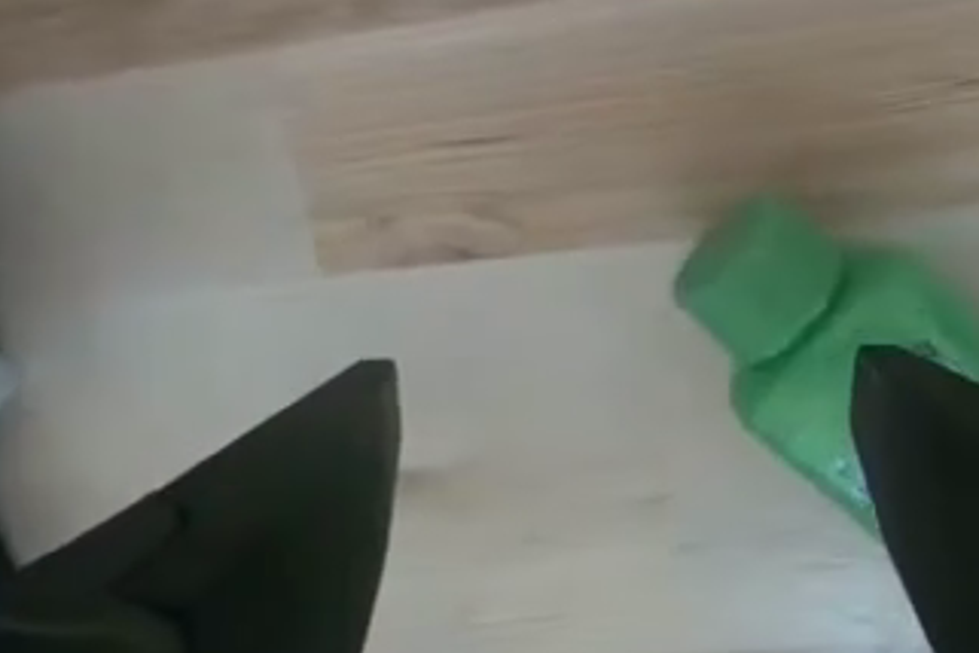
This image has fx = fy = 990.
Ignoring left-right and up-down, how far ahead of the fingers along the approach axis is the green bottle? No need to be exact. Around 0.05 meters to go.
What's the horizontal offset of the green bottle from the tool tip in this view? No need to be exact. Roughly 0.03 meters right for the green bottle.
